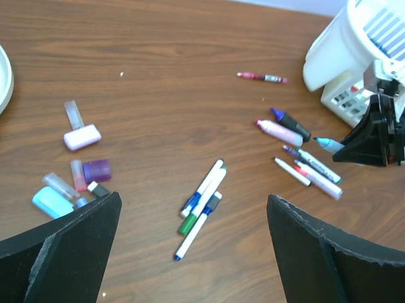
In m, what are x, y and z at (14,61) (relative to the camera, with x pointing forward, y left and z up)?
(0.357, 0.255, 0.122)

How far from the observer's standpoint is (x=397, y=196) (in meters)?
0.557

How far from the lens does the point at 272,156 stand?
46.5 centimetres

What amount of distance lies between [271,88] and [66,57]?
37.5 centimetres

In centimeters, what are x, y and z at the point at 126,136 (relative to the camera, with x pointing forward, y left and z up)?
(37.6, 10.8, 2.2)

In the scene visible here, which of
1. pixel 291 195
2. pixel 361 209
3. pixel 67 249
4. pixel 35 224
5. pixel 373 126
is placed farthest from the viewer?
pixel 361 209

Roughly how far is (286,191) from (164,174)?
0.215 meters

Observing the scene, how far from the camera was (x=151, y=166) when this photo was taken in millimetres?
371

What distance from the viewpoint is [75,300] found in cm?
9.6

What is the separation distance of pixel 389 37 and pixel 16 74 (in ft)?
2.697

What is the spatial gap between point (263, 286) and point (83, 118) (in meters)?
0.346

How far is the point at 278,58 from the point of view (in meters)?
0.586

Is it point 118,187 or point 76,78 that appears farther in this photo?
point 76,78

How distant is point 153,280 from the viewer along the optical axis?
314mm

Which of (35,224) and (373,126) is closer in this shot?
(35,224)

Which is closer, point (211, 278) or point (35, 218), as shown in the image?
point (35, 218)

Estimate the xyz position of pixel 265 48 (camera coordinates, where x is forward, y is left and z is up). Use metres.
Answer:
(0.581, -0.140, 0.230)

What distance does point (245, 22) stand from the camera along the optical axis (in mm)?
590

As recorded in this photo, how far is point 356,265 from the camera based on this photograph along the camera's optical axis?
0.060 meters

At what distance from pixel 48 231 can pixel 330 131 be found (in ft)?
1.882

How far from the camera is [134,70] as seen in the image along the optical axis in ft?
1.395

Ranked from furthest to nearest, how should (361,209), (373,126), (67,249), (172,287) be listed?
(361,209), (373,126), (172,287), (67,249)

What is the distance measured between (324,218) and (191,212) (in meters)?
0.254
